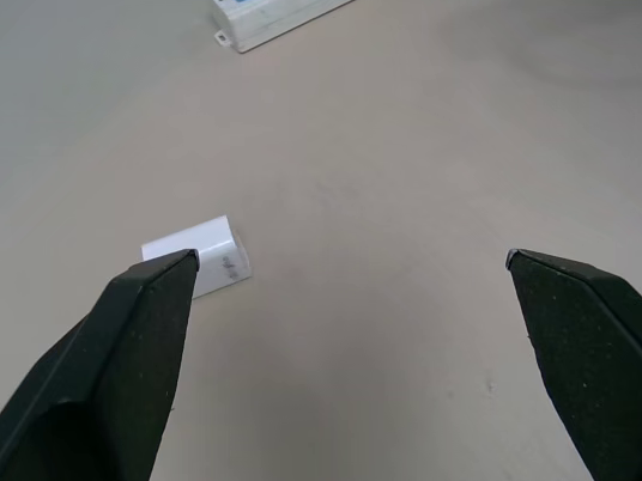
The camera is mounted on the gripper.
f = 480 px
How far away from the viewer does the point at (471, 236) sit?
=> Roughly 244 millimetres
how far between the point at (250, 90) and the point at (312, 377)
=> Roughly 209 millimetres
Depth to the point at (312, 377), please.
=> Roughly 216 millimetres
For the log: distance between the point at (471, 236) and the point at (126, 354)?
=> Roughly 207 millimetres
How far does the camera sit from the point at (438, 207)?
=> Roughly 256 millimetres
Could you estimate how far the point at (326, 78) is from the camera?
=> Roughly 325 millimetres
What distance separates the point at (250, 90) from the camera?
=> Roughly 331 millimetres
how far is it the point at (345, 12) to the point at (326, 78)
=> Roughly 75 millimetres
